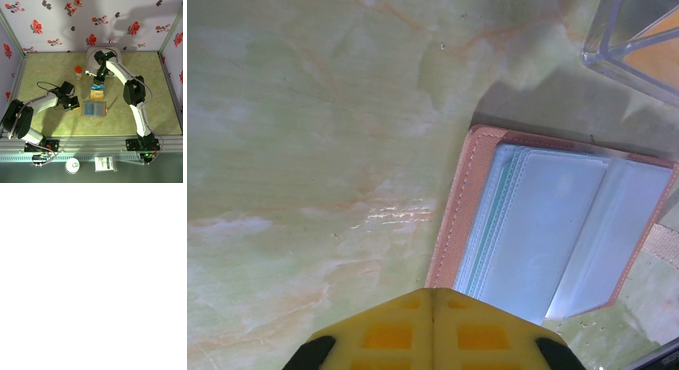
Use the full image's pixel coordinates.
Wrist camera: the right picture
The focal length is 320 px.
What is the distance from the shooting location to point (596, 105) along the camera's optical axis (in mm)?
143

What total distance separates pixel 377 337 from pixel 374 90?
0.217 ft

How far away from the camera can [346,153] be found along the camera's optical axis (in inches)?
3.82

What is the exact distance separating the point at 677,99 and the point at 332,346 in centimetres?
20.3

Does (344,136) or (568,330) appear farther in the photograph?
(568,330)

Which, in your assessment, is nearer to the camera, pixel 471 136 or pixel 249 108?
pixel 249 108

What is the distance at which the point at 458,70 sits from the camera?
10.4 centimetres

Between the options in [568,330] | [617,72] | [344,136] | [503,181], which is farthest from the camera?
[568,330]

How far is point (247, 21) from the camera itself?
7.3cm

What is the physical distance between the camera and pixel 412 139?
4.17 inches

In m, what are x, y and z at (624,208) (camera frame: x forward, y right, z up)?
(0.170, 0.103, -0.012)

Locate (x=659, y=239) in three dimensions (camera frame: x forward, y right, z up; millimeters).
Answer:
(210, 150, -36)

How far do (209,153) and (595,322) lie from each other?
0.27 m

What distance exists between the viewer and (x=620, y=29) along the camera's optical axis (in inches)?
5.15

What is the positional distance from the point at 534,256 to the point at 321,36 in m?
0.12

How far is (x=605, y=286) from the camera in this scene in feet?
0.65

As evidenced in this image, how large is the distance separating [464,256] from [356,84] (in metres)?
0.08

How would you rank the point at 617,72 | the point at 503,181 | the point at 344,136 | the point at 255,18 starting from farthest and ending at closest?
the point at 617,72, the point at 503,181, the point at 344,136, the point at 255,18

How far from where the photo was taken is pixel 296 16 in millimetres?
77

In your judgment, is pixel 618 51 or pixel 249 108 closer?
pixel 249 108

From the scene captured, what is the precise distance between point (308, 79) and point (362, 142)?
23 mm

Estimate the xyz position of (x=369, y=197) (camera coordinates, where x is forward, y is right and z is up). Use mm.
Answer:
(107, -21, -4)

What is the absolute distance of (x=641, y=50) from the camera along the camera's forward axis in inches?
5.61
